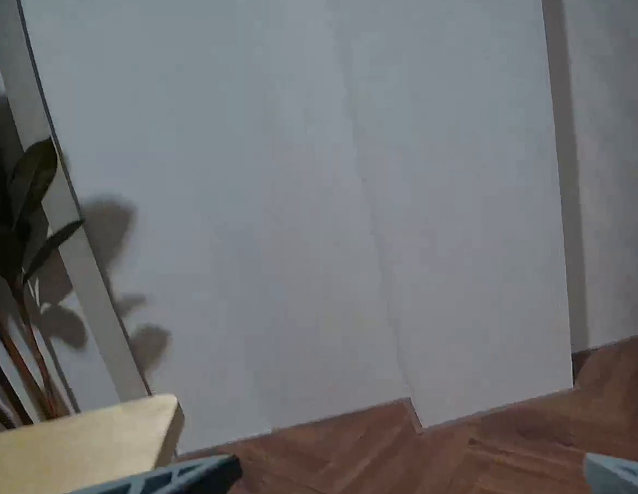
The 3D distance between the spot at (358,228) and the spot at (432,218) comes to 0.3m.
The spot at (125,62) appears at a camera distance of 1.5m.
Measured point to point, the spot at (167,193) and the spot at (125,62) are 0.4m apart.
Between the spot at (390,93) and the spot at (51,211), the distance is 0.9m.
